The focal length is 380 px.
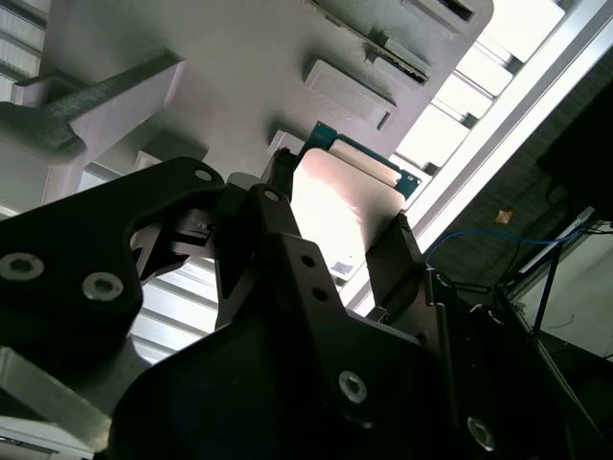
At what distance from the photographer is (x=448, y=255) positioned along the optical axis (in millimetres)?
1306

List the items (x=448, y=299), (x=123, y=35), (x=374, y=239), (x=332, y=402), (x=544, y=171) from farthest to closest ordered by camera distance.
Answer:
1. (x=544, y=171)
2. (x=123, y=35)
3. (x=374, y=239)
4. (x=448, y=299)
5. (x=332, y=402)

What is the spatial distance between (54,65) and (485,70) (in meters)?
0.261

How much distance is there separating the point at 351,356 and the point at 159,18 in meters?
0.218

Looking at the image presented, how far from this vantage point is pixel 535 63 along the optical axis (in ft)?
0.743

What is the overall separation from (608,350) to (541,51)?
1.615 metres

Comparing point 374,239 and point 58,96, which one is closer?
point 374,239

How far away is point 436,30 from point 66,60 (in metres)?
0.216

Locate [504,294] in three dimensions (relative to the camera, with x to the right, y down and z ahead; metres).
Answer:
(0.635, 0.216, 1.203)

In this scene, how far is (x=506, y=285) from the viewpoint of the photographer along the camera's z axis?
123.8 centimetres

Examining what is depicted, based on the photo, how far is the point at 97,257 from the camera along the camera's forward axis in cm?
7.1

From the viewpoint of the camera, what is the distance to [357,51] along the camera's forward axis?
219 mm

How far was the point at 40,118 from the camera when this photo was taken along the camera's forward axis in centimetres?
11.6

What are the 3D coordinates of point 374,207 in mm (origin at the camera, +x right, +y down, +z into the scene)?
(27, -8, 150)

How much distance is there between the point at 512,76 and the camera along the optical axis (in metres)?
0.232

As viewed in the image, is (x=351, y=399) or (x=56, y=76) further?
(x=56, y=76)

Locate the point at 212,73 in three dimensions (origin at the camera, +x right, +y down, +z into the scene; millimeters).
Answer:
(-56, -92, 227)

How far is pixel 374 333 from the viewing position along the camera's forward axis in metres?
0.086

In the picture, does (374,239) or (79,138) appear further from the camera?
(374,239)

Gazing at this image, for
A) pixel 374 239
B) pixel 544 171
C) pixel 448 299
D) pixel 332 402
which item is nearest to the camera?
pixel 332 402

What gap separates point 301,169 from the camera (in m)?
0.146

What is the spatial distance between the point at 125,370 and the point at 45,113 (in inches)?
3.82

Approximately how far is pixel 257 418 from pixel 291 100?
20.6cm
